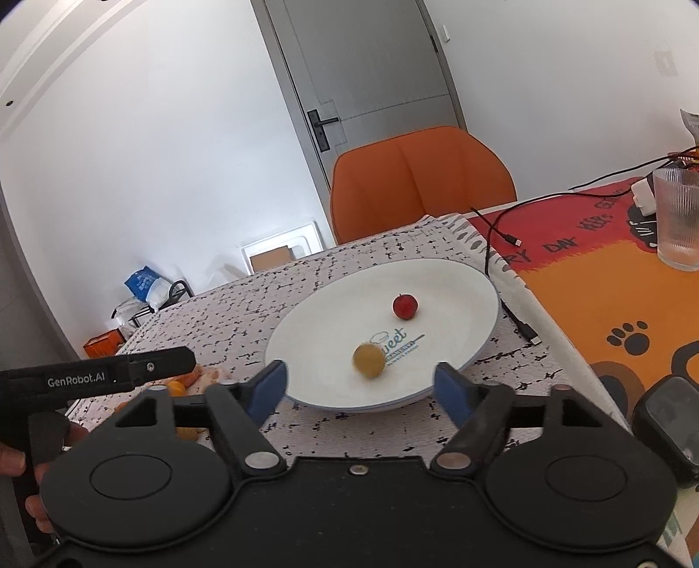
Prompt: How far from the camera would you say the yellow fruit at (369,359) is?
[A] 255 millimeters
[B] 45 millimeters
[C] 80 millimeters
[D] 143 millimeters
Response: [A] 255 millimeters

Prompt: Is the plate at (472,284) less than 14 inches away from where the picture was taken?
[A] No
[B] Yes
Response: [B] Yes

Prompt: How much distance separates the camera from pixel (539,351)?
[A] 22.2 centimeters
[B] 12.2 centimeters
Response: [A] 22.2 centimeters

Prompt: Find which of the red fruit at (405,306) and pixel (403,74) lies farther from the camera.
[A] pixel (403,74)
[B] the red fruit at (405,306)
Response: [A] pixel (403,74)

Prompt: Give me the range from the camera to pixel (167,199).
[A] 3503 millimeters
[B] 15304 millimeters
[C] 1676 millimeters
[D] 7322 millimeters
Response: [C] 1676 millimeters

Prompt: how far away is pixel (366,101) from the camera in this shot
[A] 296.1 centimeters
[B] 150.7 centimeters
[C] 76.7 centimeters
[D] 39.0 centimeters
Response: [B] 150.7 centimeters

